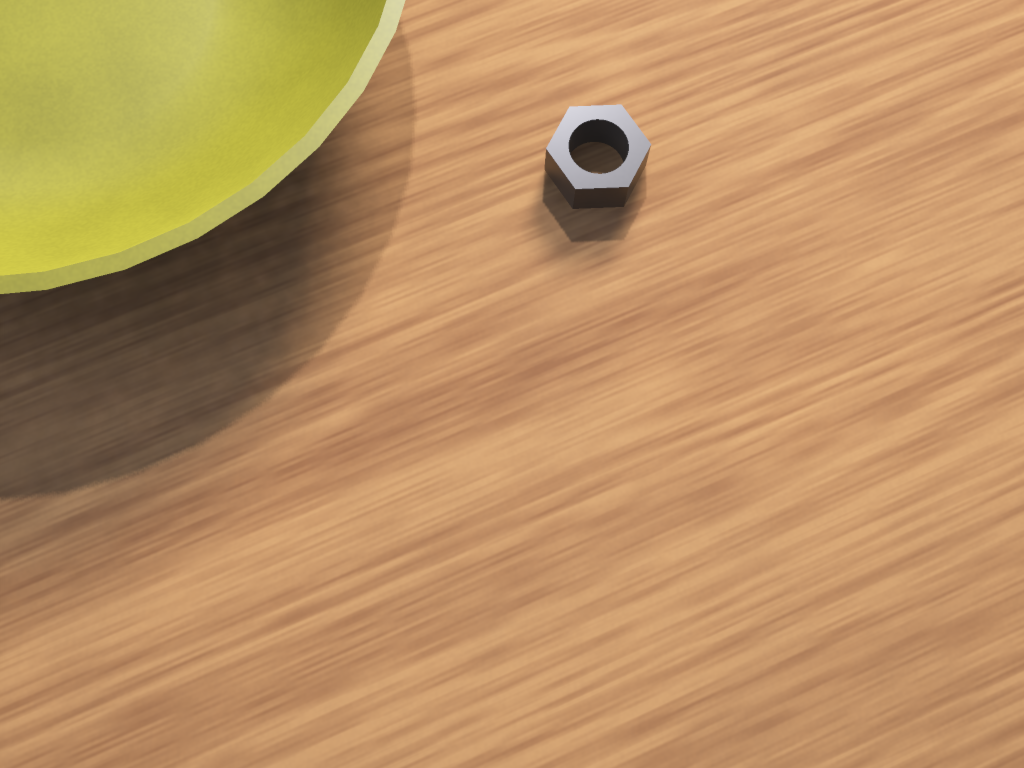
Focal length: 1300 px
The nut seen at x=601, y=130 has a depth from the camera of 9.2 inches.
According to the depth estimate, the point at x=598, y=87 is 9.5 inches from the camera.
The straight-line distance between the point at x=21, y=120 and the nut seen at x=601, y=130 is 4.1 inches.
